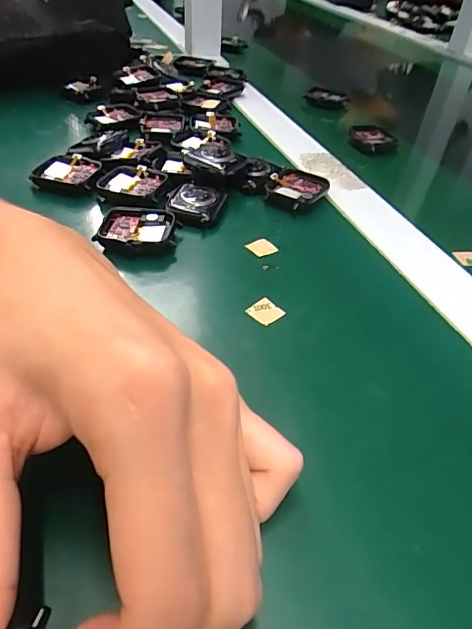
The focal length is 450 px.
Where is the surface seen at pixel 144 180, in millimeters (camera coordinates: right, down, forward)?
(-64, -95, 317)

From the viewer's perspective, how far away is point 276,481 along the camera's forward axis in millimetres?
149

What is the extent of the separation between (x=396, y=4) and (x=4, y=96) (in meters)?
0.872

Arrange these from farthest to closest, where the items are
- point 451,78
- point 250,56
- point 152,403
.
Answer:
point 451,78, point 250,56, point 152,403

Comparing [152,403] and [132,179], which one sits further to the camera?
[132,179]

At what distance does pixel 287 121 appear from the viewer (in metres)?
0.444

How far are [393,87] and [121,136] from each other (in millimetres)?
1370

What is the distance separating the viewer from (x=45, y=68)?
0.444 metres

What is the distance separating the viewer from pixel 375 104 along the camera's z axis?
4.610ft

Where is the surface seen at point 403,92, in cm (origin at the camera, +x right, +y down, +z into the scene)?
(54.9, -72.9, 147.2)

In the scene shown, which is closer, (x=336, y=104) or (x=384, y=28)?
(x=336, y=104)

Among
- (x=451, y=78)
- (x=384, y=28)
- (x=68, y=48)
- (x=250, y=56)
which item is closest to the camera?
(x=68, y=48)

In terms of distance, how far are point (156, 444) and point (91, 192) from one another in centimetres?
25.3

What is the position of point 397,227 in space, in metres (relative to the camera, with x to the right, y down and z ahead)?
(0.108, -0.058, 0.299)

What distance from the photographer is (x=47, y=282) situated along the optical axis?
143 mm

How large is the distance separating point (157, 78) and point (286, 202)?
0.801 feet

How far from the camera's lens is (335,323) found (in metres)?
0.236

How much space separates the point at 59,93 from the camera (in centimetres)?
45.1

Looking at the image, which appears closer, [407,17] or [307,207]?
[307,207]

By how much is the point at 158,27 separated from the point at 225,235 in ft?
2.218

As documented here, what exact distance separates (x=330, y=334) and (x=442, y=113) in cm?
72.7

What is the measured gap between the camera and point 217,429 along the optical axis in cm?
11.9

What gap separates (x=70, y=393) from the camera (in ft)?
0.353
